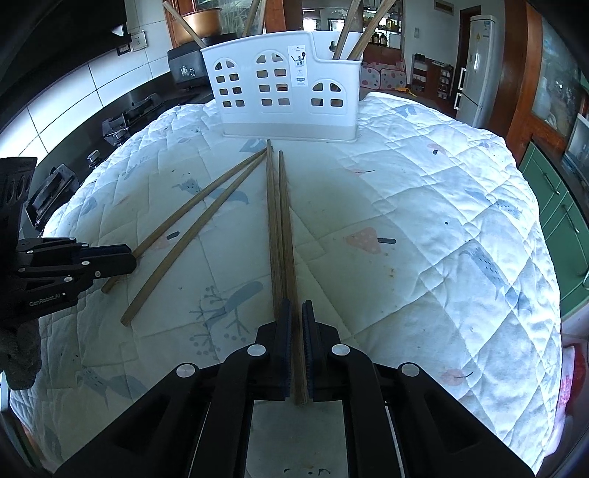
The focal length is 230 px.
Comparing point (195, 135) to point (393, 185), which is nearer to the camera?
point (393, 185)

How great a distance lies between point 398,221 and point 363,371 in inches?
5.59

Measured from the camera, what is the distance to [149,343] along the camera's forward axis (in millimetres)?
127

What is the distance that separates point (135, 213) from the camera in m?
0.214

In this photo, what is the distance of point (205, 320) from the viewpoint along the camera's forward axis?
13.6 centimetres

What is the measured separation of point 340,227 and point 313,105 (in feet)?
0.519

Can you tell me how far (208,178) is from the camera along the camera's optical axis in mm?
231

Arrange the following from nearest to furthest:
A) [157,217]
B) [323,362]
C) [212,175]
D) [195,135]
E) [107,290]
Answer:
[323,362] < [107,290] < [157,217] < [212,175] < [195,135]

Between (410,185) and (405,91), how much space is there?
413.3cm

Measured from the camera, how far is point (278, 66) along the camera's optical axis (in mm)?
188

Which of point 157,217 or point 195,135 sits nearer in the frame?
point 157,217

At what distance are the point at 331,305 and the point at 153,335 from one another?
4.94 inches

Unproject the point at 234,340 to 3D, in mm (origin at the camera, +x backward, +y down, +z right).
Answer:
(-128, 55, -36)

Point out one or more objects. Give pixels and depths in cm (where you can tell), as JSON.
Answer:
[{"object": "fridge", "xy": [479, 66]}, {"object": "white utensil holder", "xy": [287, 121], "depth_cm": 24.7}]

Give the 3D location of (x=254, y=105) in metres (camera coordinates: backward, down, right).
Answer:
(-0.239, -0.182, -0.049)

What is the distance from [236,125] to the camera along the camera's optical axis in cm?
27.3

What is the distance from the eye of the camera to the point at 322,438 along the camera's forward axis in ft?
0.295

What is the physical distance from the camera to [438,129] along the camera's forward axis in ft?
0.865
